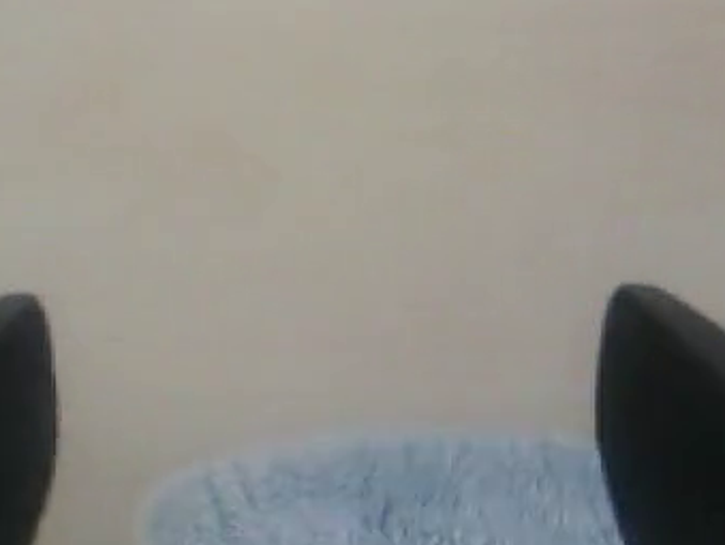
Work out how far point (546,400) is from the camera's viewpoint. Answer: Roughly 27.1 centimetres.
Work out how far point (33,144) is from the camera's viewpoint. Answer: Roughly 33.0 centimetres.
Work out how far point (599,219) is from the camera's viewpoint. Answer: Roughly 29.1 centimetres.
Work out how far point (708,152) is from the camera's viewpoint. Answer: Roughly 29.5 centimetres.
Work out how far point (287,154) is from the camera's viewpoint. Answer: Roughly 31.4 centimetres.
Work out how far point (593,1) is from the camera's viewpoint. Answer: Roughly 32.4 centimetres.
